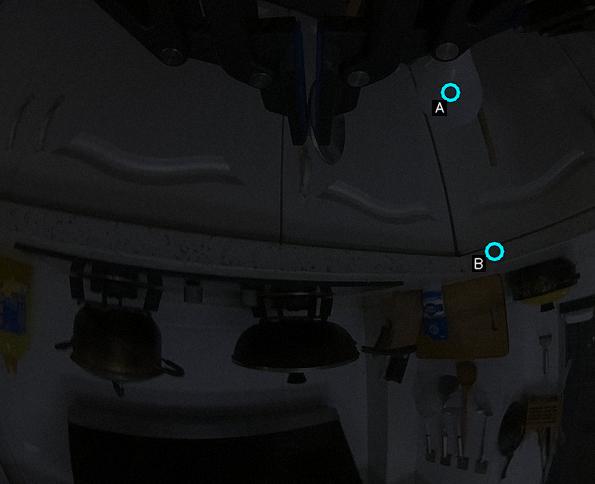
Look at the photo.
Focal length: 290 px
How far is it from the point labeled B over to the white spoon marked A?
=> 495 millimeters
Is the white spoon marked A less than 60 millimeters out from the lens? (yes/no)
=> No
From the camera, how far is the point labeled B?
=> 499 millimeters
